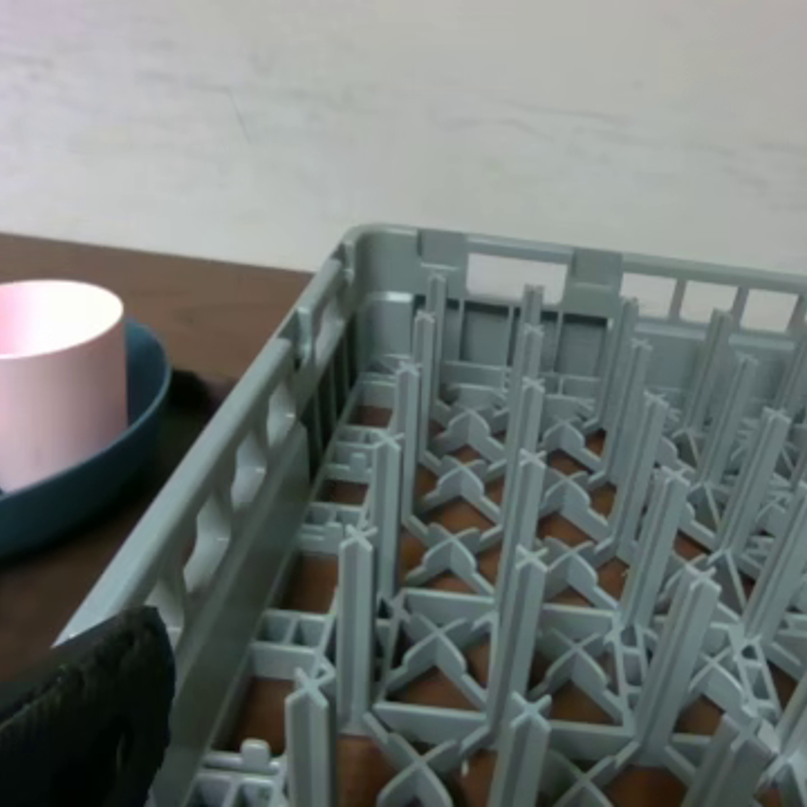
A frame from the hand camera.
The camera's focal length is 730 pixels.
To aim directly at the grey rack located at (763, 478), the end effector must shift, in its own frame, down.
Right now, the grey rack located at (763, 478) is 27.0 cm from the gripper tips.
